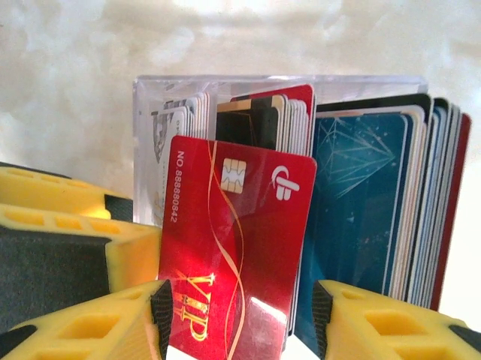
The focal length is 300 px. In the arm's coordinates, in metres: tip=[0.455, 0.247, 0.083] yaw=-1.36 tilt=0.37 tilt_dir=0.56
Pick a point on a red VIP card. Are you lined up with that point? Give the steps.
Red VIP card: pixel (233, 247)
Going straight down, the gripper lands at: (245, 284)
Gap right in the image ≈ -0.004 m
Gap up in the image ≈ 0.012 m
Image right, in the arm's axes = (cos(yaw), sin(yaw)) = (cos(-1.36), sin(-1.36)) = (0.209, -0.978)
Image up, in the arm's axes = (-sin(yaw), cos(yaw)) = (0.978, 0.209)
Move = gap right × image right + gap up × image up = -0.004 × (0.209, -0.978) + 0.012 × (0.978, 0.209) = (0.011, 0.006) m
Target = tip + move = (0.455, 0.247) + (0.011, 0.006) = (0.466, 0.253) m
Distance to move = √(0.011² + 0.006²) = 0.013 m
Lined up (within 0.02 m)? 0.013 < 0.02, so yes
